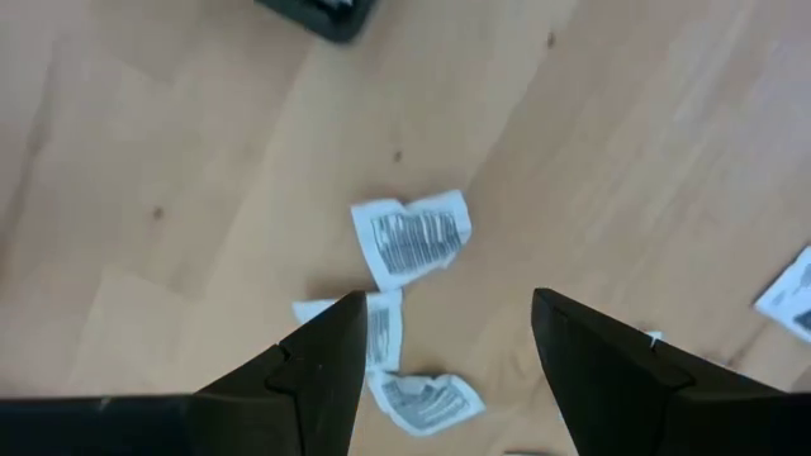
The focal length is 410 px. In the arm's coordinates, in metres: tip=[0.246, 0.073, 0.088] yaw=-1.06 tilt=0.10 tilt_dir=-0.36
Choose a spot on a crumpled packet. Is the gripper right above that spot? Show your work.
Crumpled packet: pixel (411, 238)
Spot straight below the gripper: (416, 219)
Error right in the image ≈ -0.002 m
Error up in the image ≈ -0.009 m
Image right, in the arm's axes = (cos(yaw), sin(yaw)) = (cos(-1.06), sin(-1.06)) = (0.489, -0.872)
Image up, in the arm's axes = (-sin(yaw), cos(yaw)) = (0.872, 0.489)
Move = error right × image right + error up × image up = -0.002 × (0.489, -0.872) + (-0.009) × (0.872, 0.489) = (-0.009, -0.003) m
New position = tip + move = (0.246, 0.073) + (-0.009, -0.003) = (0.237, 0.070) m
Length of the move = √((-0.009)² + (-0.003)²) = 0.009 m
Lined up (within 0.02 m)? 0.009 < 0.02, so yes
